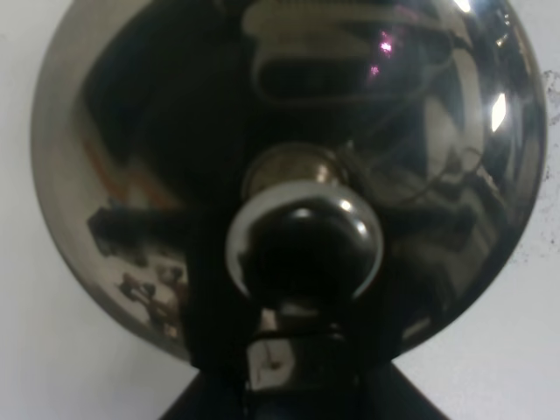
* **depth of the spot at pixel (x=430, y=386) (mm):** 196
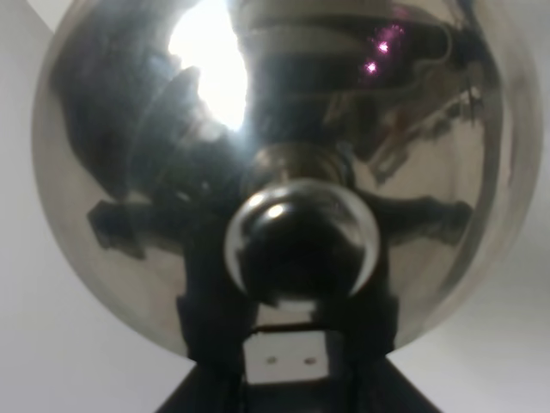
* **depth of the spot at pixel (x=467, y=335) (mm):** 221
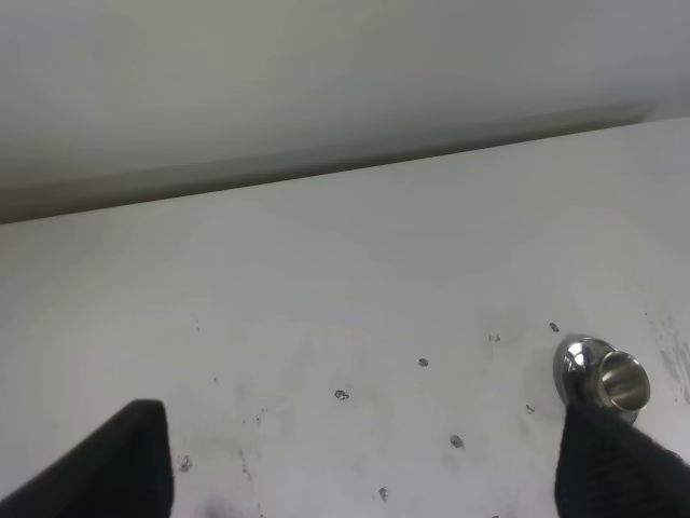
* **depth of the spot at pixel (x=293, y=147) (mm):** 706
